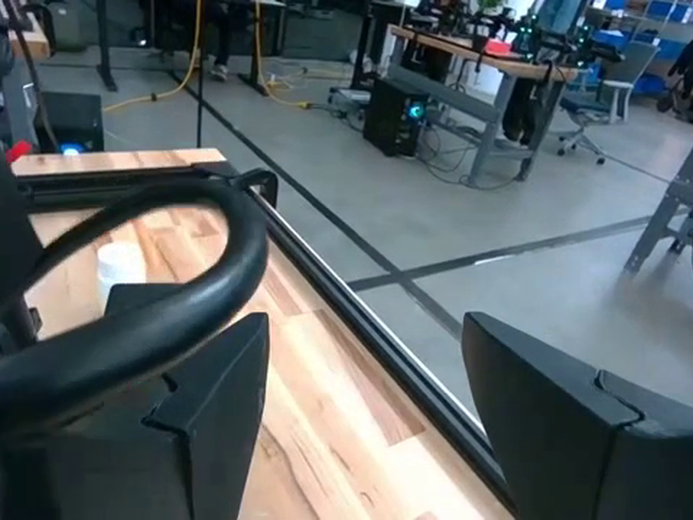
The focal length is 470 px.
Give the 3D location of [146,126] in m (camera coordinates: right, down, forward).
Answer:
(-1.422, -0.949, 3.271)

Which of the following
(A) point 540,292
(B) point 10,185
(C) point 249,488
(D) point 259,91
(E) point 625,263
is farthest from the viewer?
(D) point 259,91

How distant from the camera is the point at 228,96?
4.35 metres

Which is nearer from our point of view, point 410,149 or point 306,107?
point 410,149

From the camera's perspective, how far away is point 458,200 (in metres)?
3.21

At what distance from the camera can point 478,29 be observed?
11.107ft

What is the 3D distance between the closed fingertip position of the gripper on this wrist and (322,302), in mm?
414

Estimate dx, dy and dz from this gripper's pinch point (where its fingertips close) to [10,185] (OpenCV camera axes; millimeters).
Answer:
(-94, -37, 7)

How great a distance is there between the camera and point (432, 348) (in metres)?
1.85

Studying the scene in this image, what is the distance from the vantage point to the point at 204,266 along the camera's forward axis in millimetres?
535

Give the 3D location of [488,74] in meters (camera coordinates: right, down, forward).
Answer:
(1.021, -1.336, 3.386)

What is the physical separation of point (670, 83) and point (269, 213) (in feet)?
20.52

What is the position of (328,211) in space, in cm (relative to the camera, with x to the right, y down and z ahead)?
(-10.7, -28.0, 270.6)

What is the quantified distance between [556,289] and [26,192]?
7.834ft

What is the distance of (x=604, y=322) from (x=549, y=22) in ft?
7.13

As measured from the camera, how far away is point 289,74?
5.31 meters

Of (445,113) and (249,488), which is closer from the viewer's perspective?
(249,488)

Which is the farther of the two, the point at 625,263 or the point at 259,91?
the point at 259,91

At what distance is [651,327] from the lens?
2.29m

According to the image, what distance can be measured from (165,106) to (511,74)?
8.578 ft

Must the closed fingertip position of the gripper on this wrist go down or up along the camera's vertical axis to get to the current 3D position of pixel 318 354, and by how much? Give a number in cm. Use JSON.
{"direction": "down", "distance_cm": 7.3}

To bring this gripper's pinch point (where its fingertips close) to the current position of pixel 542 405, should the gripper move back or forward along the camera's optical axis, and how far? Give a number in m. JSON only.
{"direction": "back", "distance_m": 0.033}

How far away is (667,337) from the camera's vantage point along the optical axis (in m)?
2.24

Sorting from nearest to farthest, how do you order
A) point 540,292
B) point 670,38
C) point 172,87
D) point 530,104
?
1. point 540,292
2. point 530,104
3. point 172,87
4. point 670,38

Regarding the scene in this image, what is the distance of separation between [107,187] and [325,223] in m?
1.97

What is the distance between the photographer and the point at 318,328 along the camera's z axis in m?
0.48

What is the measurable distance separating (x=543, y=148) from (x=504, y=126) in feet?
4.17
